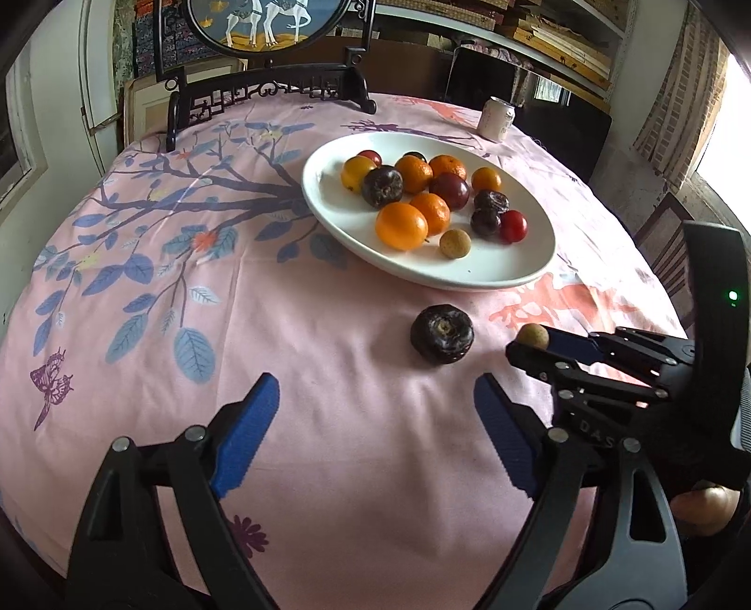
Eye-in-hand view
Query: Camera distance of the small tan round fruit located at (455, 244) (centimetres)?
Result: Approx. 22.2 cm
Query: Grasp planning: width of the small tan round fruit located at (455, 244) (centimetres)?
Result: Approx. 2.6 cm
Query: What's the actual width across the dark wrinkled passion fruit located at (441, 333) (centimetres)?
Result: Approx. 3.9 cm
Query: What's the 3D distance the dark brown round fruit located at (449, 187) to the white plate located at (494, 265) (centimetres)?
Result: Approx. 8.5 cm
